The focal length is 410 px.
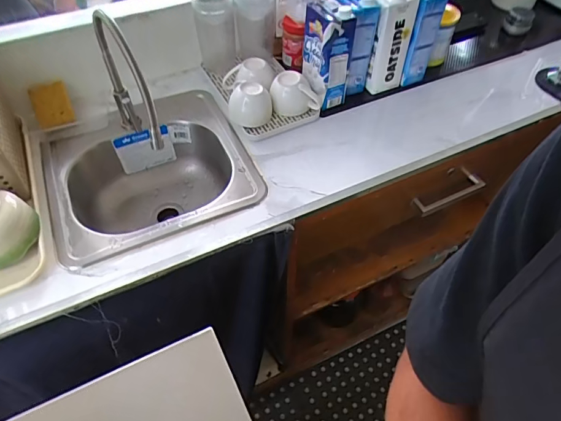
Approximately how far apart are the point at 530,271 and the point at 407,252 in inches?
39.25

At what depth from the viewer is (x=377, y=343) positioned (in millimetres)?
1366

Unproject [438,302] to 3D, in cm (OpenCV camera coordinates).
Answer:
(11.9, 6.9, 30.8)

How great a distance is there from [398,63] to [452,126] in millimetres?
266

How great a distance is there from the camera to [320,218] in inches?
29.31

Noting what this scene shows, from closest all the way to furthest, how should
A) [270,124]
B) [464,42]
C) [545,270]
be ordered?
[545,270] → [270,124] → [464,42]

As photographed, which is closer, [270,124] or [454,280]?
[454,280]

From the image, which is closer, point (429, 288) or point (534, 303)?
point (534, 303)

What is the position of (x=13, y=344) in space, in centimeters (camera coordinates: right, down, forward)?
(-39.9, 20.1, 61.4)

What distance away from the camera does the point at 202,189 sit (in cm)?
91.3

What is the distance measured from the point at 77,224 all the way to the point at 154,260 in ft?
0.52

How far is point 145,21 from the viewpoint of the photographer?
820 millimetres

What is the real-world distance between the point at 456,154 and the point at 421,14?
1.039 feet

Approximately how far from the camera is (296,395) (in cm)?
126.8

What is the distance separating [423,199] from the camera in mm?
862

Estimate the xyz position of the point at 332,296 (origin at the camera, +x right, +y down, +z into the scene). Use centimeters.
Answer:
(13.8, 22.7, 108.9)

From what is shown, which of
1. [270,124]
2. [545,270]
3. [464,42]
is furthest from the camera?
[464,42]

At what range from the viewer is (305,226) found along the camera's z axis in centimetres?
74.3

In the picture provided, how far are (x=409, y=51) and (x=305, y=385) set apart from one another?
99.8 centimetres

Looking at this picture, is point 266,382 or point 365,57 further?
point 266,382

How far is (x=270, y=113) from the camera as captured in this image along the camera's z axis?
82.9 cm

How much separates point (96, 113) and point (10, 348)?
478 millimetres

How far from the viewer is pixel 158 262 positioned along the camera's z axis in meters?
0.66
